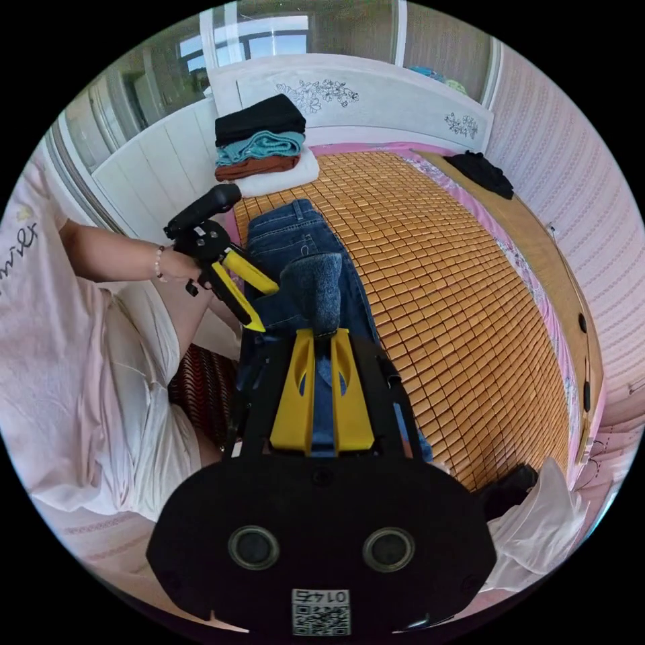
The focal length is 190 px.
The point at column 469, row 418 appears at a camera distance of 31.0 cm.
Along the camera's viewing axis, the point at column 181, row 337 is 37.3 cm out.
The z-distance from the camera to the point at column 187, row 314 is 39.1 cm.
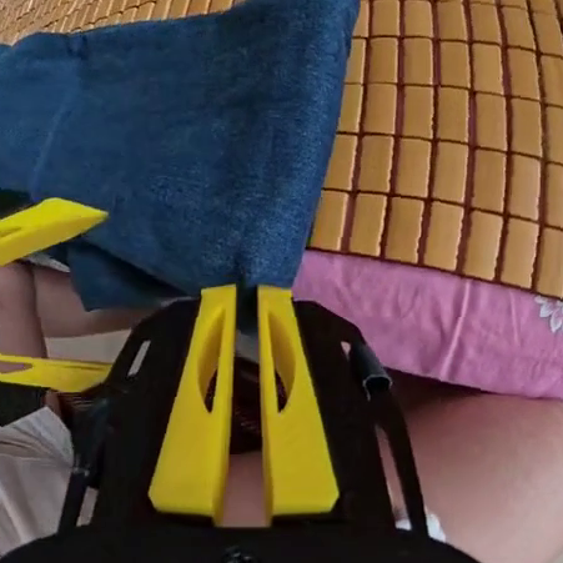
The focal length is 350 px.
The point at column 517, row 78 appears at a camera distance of 19.8 cm.
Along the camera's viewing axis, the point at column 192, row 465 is 6.3 cm out.
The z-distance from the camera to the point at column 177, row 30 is 25.8 cm.
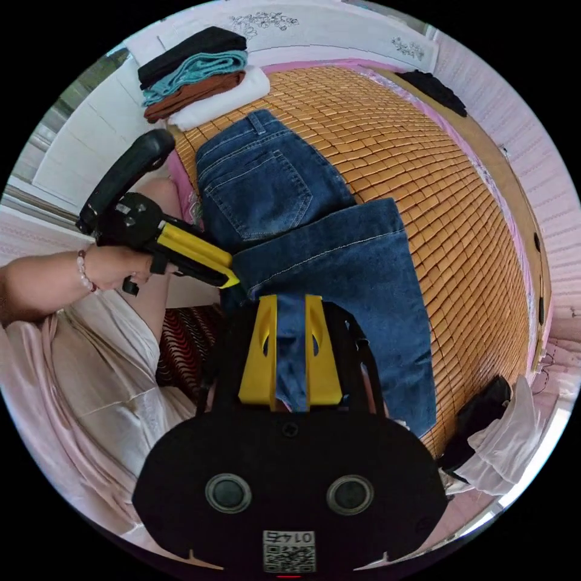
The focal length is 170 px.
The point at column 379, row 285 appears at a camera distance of 23.2 cm.
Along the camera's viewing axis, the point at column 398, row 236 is 22.4 cm out.
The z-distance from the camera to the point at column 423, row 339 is 24.4 cm.
